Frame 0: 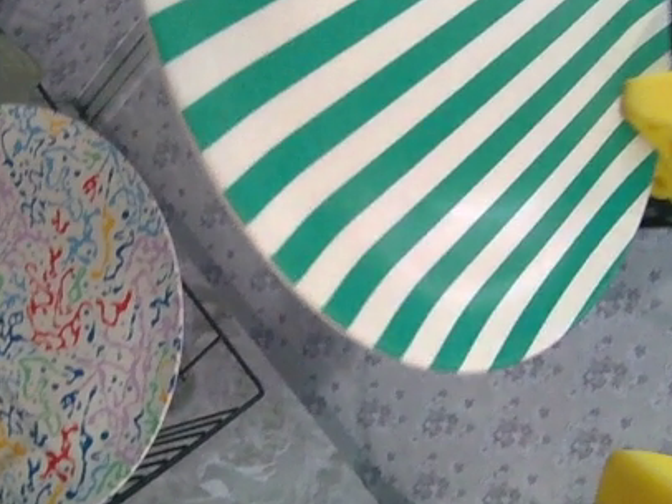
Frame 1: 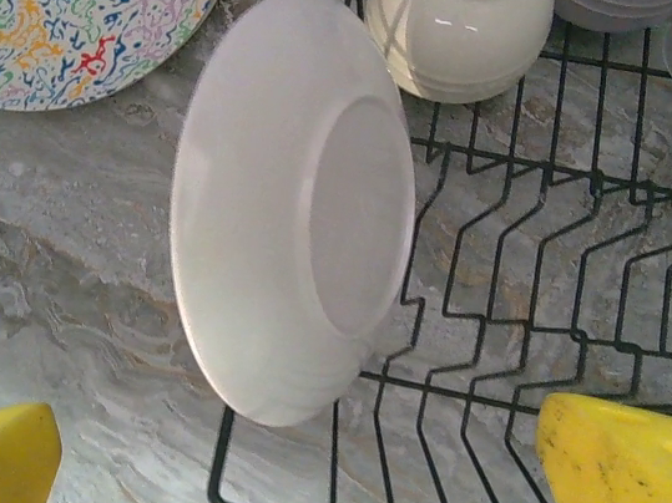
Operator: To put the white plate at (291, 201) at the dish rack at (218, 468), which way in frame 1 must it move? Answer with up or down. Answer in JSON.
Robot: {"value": "down"}
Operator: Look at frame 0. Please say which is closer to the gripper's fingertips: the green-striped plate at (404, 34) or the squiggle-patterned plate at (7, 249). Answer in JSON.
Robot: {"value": "green-striped plate"}
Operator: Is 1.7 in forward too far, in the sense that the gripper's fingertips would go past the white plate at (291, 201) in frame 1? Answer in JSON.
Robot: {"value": false}
